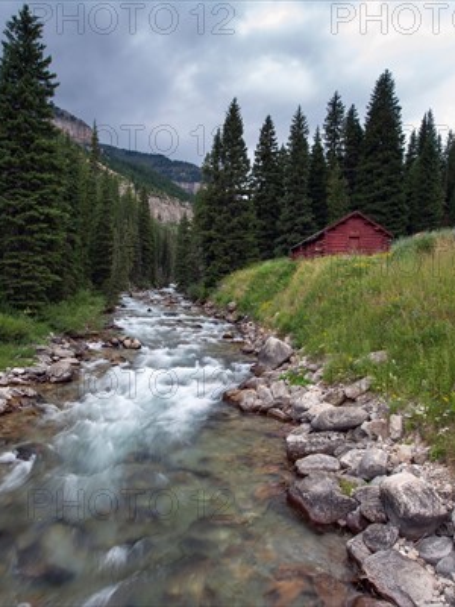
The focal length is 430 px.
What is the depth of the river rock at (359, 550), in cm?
482.4
